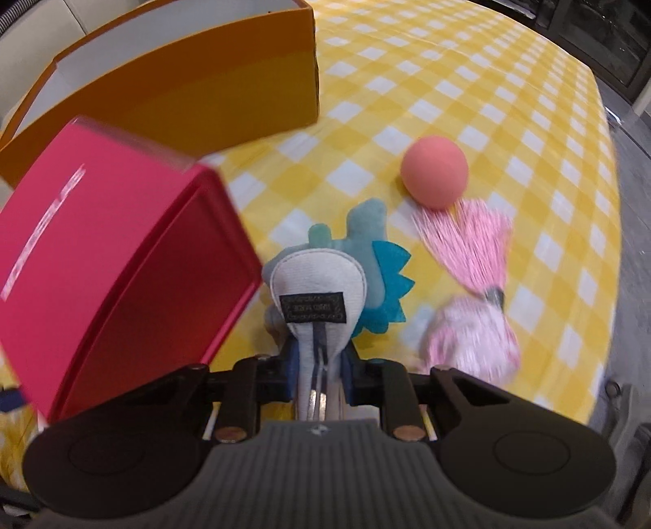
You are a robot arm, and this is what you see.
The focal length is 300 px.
(1) Find a teal plush toy. Give the pixel, then the depth in centimeters.
Solution: (383, 265), 15 centimetres
(2) Give a pixel on the pink tassel charm, and its distance along the optical axis in centimeters.
Solution: (472, 326), 16 centimetres
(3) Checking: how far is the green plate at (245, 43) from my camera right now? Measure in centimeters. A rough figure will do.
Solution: not in this picture
